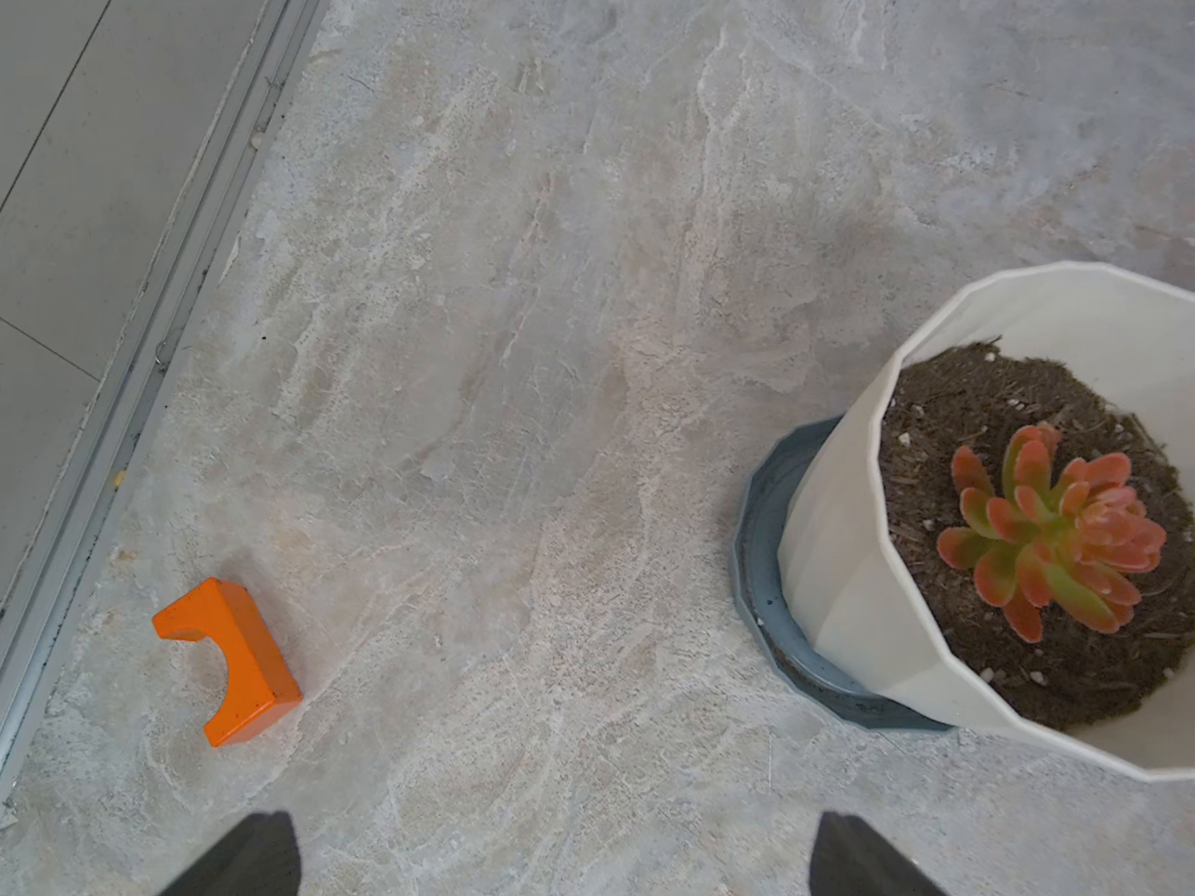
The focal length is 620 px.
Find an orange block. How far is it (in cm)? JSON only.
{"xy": [217, 612], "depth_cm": 26.5}
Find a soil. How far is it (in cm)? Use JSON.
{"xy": [973, 395], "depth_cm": 22.5}
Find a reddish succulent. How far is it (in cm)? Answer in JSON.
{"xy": [1054, 542], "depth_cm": 19.2}
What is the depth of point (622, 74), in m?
0.371
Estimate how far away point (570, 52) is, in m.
0.376
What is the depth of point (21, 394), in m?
0.316
